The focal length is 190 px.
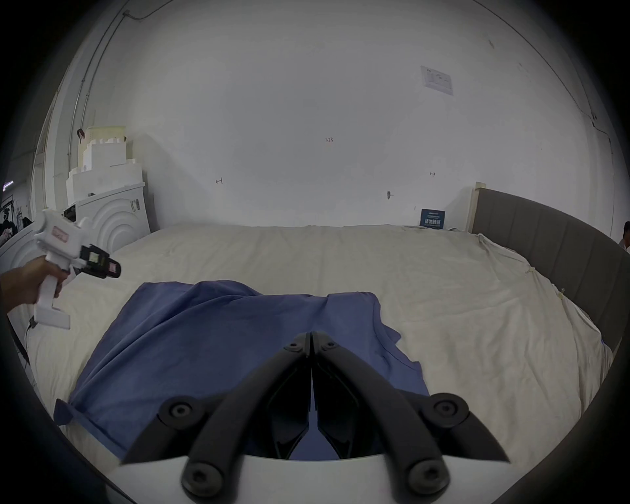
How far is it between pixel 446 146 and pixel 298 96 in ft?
2.914

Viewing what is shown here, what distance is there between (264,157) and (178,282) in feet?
2.551

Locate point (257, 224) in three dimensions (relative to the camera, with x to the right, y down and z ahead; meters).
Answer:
(-0.343, -0.164, 1.063)

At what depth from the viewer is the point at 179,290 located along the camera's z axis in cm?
39.2

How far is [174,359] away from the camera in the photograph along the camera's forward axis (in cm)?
21.9

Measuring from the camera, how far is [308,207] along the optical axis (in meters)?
1.011

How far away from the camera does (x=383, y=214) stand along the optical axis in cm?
100.5

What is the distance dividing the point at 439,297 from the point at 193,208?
1.347 metres

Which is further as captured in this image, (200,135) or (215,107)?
(200,135)

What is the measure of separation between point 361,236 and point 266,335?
0.615 m

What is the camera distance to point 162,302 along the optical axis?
1.125 feet

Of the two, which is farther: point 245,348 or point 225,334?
point 225,334

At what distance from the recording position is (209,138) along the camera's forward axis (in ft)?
2.839

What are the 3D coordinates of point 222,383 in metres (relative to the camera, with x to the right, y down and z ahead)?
(-0.132, 0.188, 0.203)

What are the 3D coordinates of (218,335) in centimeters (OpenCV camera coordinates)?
(-17.4, 14.7, 28.5)

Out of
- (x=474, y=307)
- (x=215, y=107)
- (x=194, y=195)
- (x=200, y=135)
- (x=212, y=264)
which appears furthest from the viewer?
(x=194, y=195)

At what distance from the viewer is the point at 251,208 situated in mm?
1027

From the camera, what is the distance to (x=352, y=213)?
101.3 cm

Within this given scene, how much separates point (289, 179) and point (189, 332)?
87.6 cm

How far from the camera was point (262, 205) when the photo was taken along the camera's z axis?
101.8 cm

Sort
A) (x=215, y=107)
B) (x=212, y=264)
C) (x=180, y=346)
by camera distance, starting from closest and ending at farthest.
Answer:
(x=180, y=346), (x=212, y=264), (x=215, y=107)

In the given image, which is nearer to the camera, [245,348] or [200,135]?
[245,348]

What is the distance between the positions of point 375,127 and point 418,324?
957 mm
